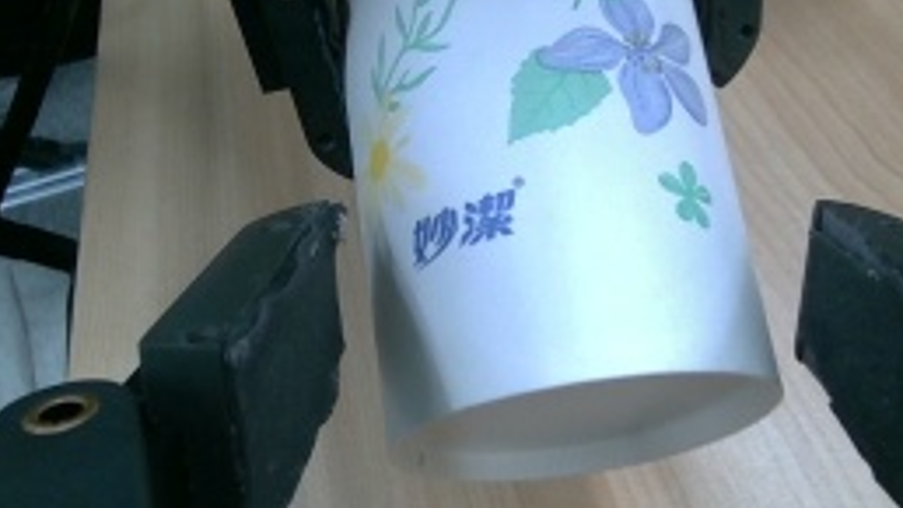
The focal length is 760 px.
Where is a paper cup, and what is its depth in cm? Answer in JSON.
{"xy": [575, 355], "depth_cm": 6.9}
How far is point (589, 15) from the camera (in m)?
0.080
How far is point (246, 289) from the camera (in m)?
0.074
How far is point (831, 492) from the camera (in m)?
0.175
